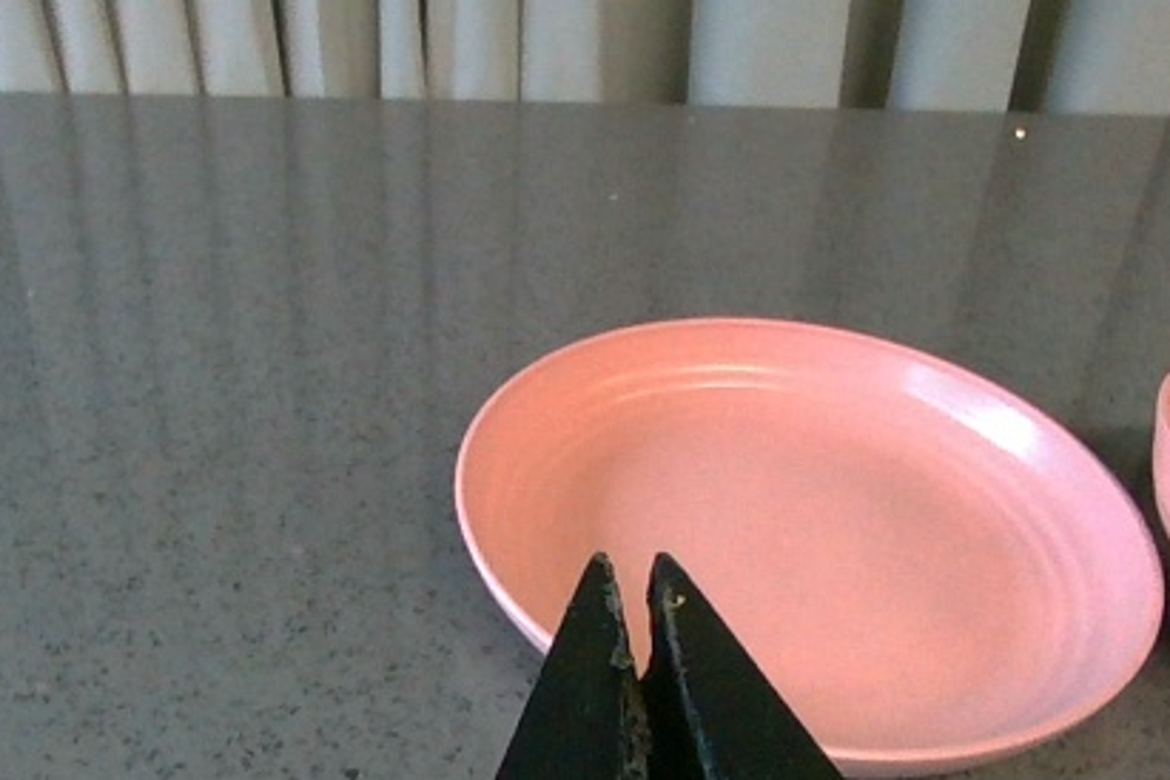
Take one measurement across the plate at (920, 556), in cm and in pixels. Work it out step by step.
Actual size ≈ 19.0 cm
Edge pixels: (489, 399), (1137, 667)
Size in the image = √((1137 − 489)² + (667 − 399)²) = 701 px
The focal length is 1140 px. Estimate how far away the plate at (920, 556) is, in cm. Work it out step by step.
Depth = focal length × actual size ÷ size in the image = 1140 × 19.0 ÷ 701 = 30.9 cm
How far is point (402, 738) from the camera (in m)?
0.278
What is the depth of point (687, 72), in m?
0.756
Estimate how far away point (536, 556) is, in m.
0.325
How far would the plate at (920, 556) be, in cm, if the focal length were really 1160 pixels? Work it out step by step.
Depth = focal length × actual size ÷ size in the image = 1160 × 19.0 ÷ 701 = 31.4 cm
